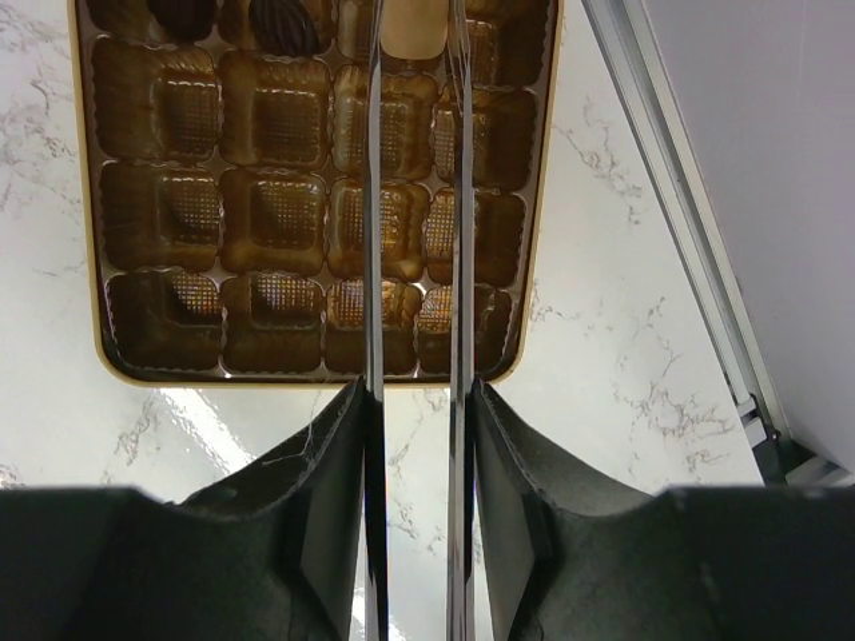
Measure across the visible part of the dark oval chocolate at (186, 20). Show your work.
Physical span ≈ 1.9 cm
Endpoints: (158, 20), (213, 20)
Span in the image = 213 - 158 = 55 px
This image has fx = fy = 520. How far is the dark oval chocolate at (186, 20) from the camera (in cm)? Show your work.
Depth = focal length · physical span / span in the image = 520 · 1.9 / 55 = 18.0 cm
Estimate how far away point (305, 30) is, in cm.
20.1
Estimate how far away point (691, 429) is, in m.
0.345
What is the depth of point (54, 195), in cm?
23.9
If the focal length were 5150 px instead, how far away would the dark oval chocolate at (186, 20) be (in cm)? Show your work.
Depth = focal length · physical span / span in the image = 5150 · 1.9 / 55 = 177.9 cm
